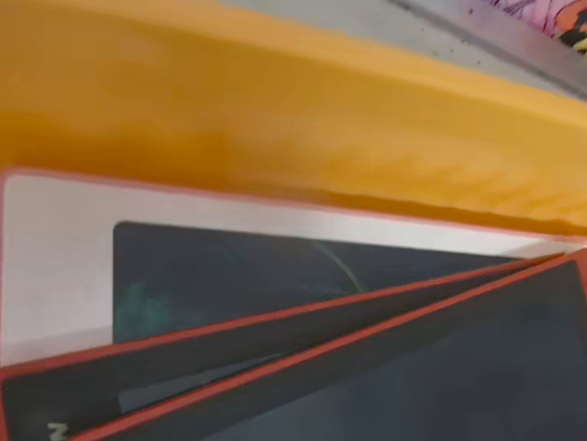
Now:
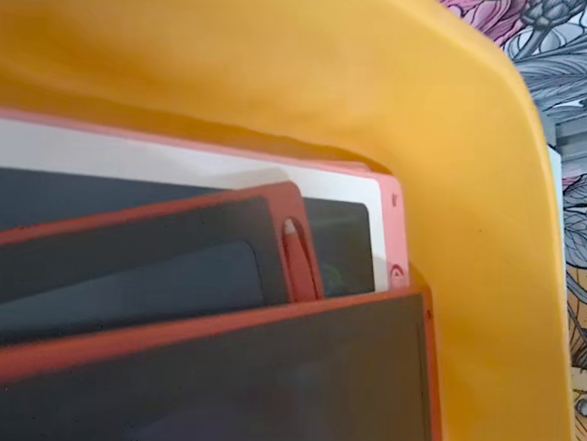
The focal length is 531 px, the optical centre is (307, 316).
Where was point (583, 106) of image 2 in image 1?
out of view
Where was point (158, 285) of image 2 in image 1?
[485, 306]
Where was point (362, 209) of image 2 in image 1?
out of view
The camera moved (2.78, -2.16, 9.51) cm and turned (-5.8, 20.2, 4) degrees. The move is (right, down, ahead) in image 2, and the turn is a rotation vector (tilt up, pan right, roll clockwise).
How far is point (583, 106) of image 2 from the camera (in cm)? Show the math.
Same point in image 1: out of view, so can't triangulate
Depth by eye: about 46.3 cm
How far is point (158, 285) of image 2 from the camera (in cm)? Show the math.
Same point in image 1: (485, 306)
Lens distortion: small
With the camera's turn undone = (485, 306) rotated by (5.8, -20.2, -4) degrees = (289, 248)
Disparity in x = 289 - 158 = 131 px
Pixels from centre = 289 - 307 = -18 px
Depth = (focal length * move right - pixels from centre * move ahead) / disparity = (531 * 2.78 - (-18) * 9.51) / 131 = (1476.18 - (-171.18)) / 131 = 1647.36 / 131 = 12.6 cm
